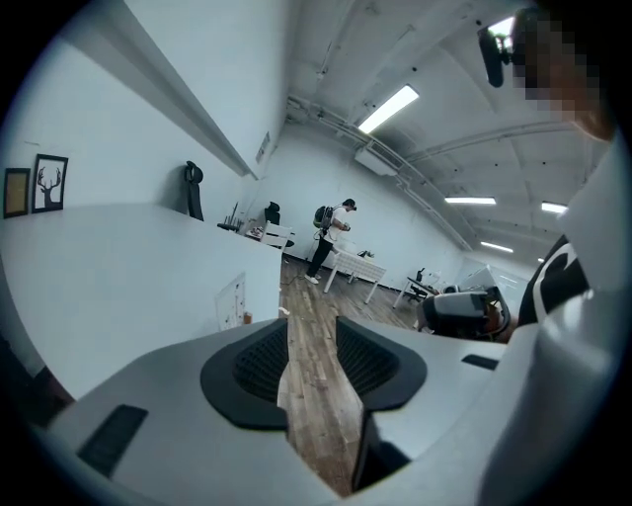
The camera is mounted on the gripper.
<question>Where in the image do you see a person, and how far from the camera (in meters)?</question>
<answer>(332, 237), 2.4 m</answer>
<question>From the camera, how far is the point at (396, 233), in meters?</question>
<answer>3.7 m</answer>
